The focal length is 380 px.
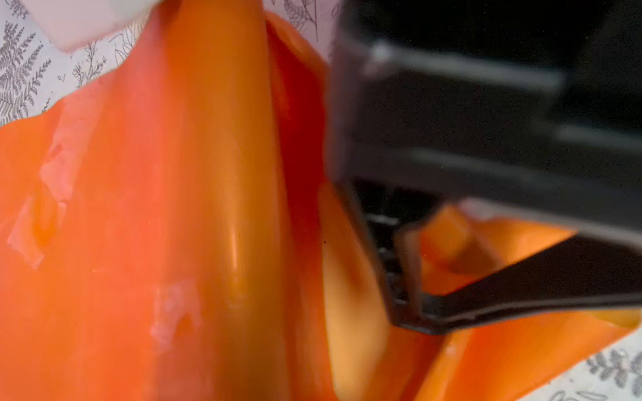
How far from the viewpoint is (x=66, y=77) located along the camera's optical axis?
0.26m

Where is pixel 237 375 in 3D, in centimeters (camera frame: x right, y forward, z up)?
(-1.8, 7.6, -3.5)

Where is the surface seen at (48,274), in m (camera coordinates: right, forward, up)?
(-0.116, 0.145, -0.029)

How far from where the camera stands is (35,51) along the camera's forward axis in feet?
0.93

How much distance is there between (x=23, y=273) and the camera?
15.5 cm

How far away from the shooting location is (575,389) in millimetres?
117

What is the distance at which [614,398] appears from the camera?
0.11 m

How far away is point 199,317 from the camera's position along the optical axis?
7.9 cm

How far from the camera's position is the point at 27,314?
147 mm

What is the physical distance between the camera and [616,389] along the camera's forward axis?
0.372 feet

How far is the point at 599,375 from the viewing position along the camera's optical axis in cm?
11.6
